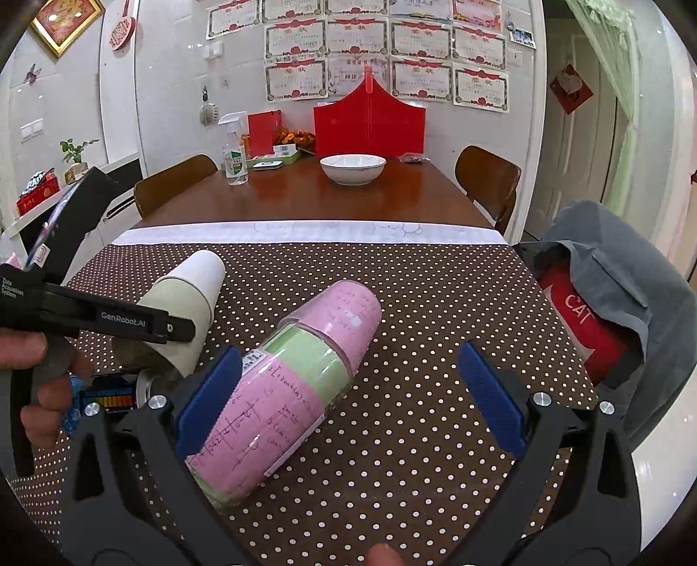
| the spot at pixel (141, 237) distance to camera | 17.8 inches |
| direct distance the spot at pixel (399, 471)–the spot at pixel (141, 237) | 24.1 inches |
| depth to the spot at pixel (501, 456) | 5.5 inches |
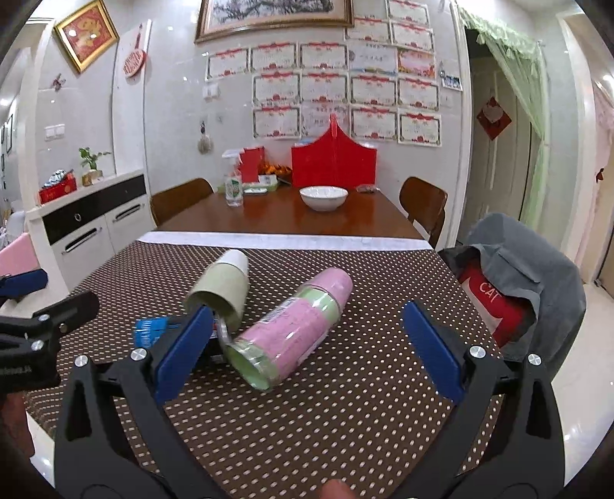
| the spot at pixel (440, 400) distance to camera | 7.5 inches |
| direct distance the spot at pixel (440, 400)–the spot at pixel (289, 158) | 51.1 inches |
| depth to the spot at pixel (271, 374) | 7.8 inches |
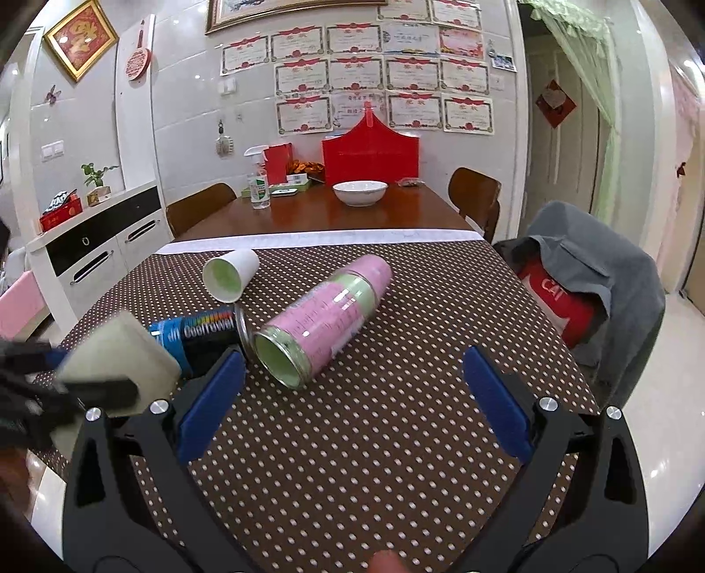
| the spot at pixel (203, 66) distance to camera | 39.2 inches |
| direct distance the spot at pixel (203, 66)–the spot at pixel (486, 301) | 66.3 inches |
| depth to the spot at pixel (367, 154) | 42.1 inches |
